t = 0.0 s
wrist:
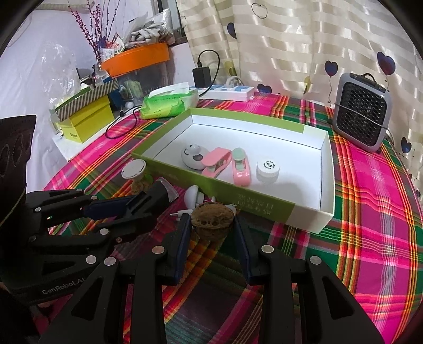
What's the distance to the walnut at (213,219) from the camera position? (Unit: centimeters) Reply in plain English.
I'd say 11.1 centimetres.
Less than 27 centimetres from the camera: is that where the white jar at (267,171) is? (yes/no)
yes
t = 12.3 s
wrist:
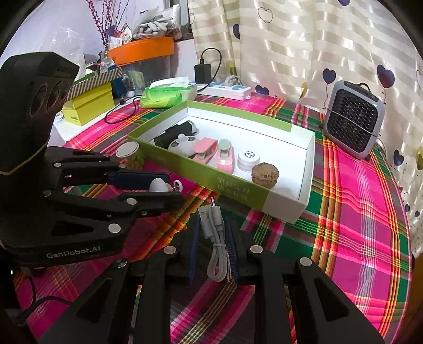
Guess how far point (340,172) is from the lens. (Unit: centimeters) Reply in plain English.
19.8 centimetres.
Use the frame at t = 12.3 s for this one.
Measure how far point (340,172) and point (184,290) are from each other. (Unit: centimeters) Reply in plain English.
It's about 26.5 centimetres.
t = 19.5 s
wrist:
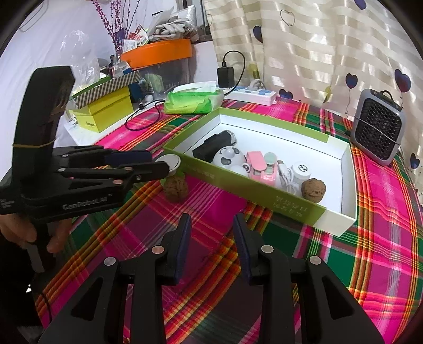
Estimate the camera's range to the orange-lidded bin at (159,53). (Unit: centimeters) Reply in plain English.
38.8 centimetres or so.
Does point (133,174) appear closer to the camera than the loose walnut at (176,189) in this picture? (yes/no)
yes
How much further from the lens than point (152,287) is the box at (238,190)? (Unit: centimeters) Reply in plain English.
Estimated 12.5 centimetres.
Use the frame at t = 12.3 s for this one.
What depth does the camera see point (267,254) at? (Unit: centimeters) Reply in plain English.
The depth is 7.3 centimetres.
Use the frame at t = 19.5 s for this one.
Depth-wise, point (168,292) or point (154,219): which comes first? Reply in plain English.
That's point (168,292).
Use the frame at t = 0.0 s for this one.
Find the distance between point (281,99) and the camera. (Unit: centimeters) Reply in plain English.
It's 38.8 centimetres away.
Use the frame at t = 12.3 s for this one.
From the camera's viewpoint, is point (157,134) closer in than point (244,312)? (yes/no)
no
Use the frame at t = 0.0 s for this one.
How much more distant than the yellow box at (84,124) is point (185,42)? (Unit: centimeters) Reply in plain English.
9.0 centimetres, approximately.
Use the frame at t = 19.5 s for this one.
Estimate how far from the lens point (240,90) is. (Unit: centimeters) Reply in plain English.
I'd estimate 41.6 centimetres.
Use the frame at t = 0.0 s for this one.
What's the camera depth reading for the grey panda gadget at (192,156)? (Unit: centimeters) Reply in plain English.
Its depth is about 20.0 centimetres.
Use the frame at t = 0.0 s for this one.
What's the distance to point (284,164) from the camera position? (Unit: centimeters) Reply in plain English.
It's about 20.0 centimetres away.
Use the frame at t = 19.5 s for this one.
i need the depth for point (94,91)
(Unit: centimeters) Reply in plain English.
About 31.2 centimetres.
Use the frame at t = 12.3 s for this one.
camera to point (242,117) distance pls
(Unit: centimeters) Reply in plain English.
The camera is 26.0 centimetres from point (242,117).
